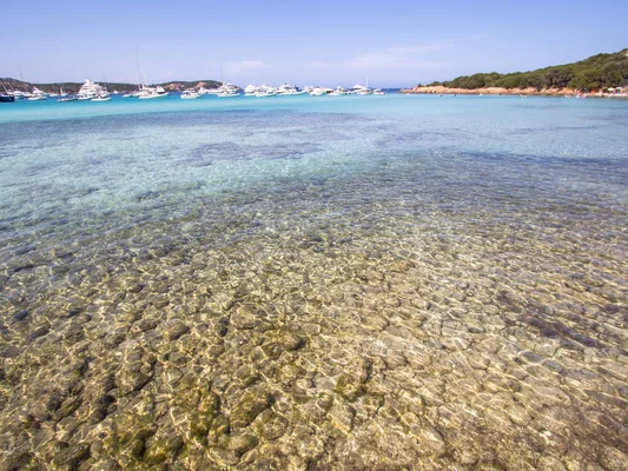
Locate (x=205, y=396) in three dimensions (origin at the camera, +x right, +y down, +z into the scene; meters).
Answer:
(-1.89, 2.81, 6.04)

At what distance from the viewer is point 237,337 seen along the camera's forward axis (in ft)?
24.7

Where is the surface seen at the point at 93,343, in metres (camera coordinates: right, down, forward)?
(-4.69, 2.30, 7.36)

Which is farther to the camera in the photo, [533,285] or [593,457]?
[533,285]

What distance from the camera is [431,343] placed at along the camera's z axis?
23.4ft

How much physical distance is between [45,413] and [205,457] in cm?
301

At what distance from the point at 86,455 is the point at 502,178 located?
70.7 ft

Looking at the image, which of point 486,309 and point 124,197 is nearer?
point 486,309

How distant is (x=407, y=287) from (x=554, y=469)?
490 cm

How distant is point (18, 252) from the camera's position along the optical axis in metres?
11.4

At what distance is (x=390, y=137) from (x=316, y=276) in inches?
1198

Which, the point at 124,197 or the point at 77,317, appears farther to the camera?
the point at 124,197

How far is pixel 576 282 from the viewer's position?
9.06 metres

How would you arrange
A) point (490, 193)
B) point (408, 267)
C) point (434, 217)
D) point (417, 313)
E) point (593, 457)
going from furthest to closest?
point (490, 193), point (434, 217), point (408, 267), point (417, 313), point (593, 457)

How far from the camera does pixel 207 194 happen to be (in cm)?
1751

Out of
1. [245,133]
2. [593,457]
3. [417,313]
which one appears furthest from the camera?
[245,133]

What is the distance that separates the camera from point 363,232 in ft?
42.0

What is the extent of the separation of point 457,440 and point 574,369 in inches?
117

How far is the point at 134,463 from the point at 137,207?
12899 mm

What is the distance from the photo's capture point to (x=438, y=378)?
6.25 meters

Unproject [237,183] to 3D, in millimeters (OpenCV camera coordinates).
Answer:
(-4375, -3002, 19743)

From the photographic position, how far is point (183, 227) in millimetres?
13416

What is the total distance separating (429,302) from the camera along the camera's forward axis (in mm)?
8495
